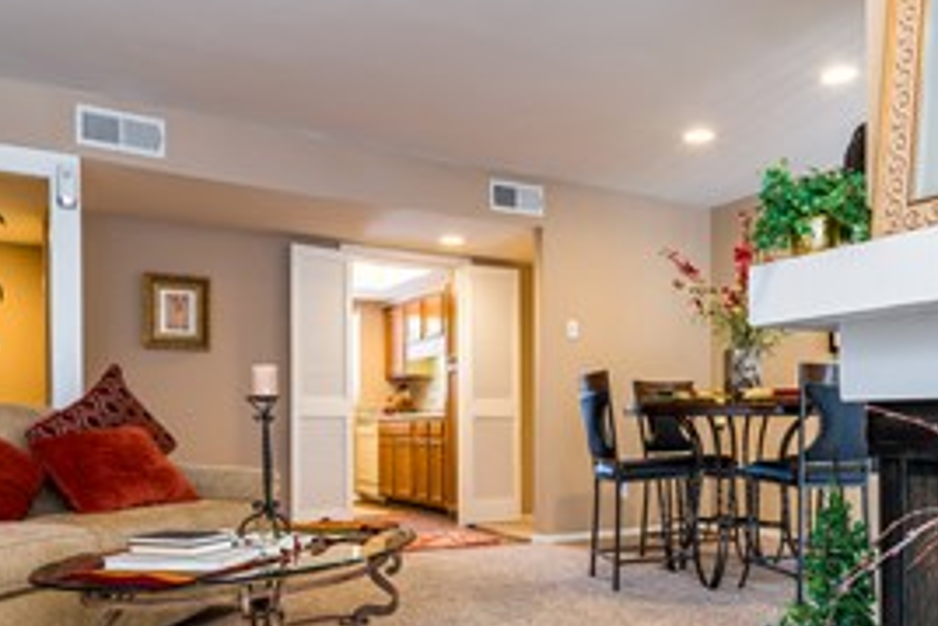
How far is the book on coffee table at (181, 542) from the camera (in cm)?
229.9
